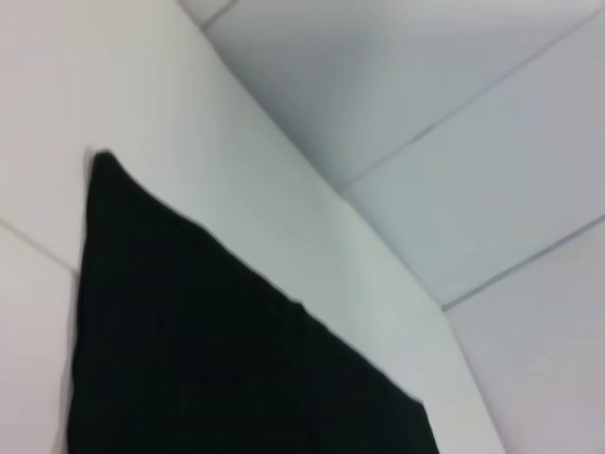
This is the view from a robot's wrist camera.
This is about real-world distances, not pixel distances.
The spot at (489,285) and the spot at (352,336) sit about twenty-three inches from each other.
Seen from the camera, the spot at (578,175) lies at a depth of forty-one inches.
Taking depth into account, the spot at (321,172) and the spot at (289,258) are fifteen inches apart.
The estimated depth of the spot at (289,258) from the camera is twenty-five inches.
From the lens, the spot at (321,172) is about thirty-nine inches away.
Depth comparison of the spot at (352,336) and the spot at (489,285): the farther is the spot at (489,285).
